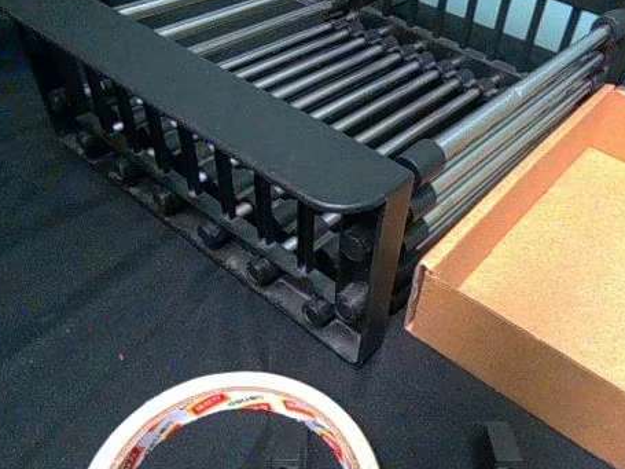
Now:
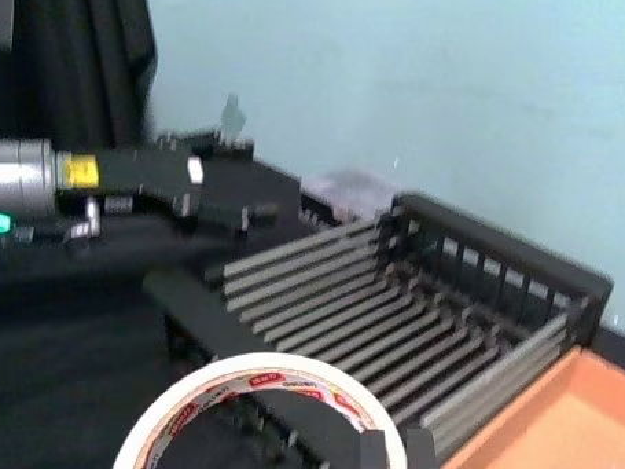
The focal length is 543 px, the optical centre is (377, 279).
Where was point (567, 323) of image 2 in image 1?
[607, 39]
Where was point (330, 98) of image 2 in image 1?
out of view
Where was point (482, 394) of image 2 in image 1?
[509, 116]
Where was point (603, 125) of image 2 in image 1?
out of view
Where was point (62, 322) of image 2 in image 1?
out of view
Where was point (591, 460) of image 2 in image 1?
out of view
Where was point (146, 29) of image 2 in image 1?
out of view
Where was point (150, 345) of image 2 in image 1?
[25, 117]
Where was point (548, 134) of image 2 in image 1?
out of view
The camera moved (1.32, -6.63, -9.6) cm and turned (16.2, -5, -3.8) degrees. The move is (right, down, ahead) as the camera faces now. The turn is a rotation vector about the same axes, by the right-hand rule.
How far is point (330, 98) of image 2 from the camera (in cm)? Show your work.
Match in image 1: out of view, so can't triangulate
Depth by eye ≈ 69.6 cm
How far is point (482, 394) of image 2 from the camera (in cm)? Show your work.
Match in image 1: (509, 116)
Lens distortion: small
Without the rotation = (509, 116) rotated by (-16.2, 5, 3.8) degrees = (560, 283)
Shift in y = 283 - 394 = -111 px
Pixels from centre = 283 - 279 = 4 px
Depth = (focal length · move down - pixels from centre · move ahead) / shift = (543 · (-6.63) - 4 · (-9.6)) / (-111) = (-3600.09 - (-38.4)) / (-111) = -3561.69 / (-111) = 32.1 cm
